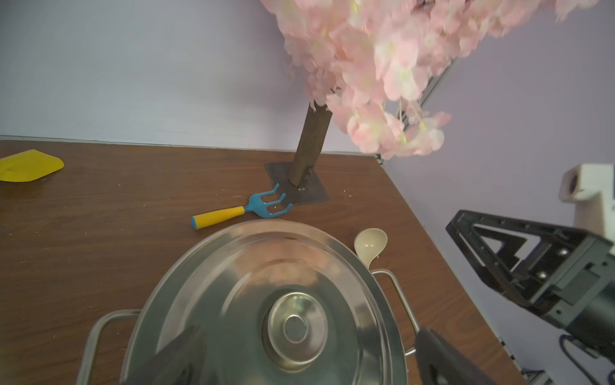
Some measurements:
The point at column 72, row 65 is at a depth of 404 mm.
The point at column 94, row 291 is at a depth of 315 mm.
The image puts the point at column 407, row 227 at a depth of 660 mm.
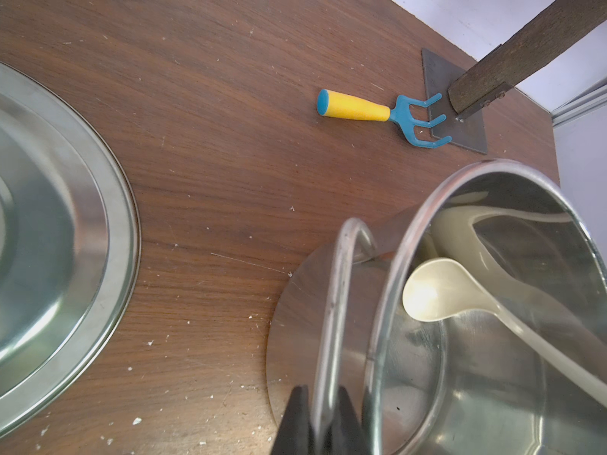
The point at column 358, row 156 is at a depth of 348 mm.
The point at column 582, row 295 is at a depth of 200 mm.
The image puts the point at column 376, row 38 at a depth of 418 mm.
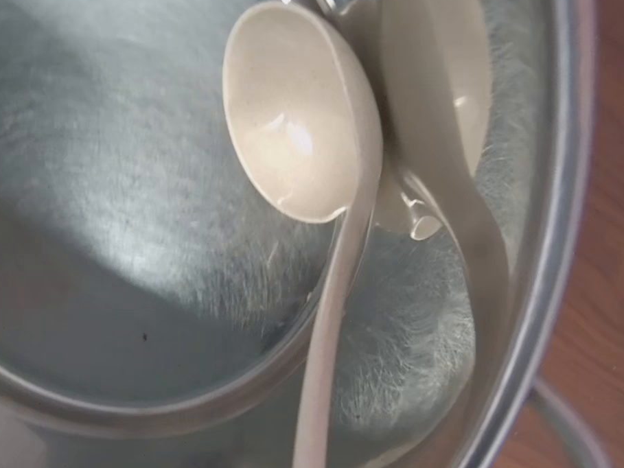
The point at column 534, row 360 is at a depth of 104 mm.
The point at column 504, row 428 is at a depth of 104 mm.
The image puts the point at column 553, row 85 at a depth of 104 mm.
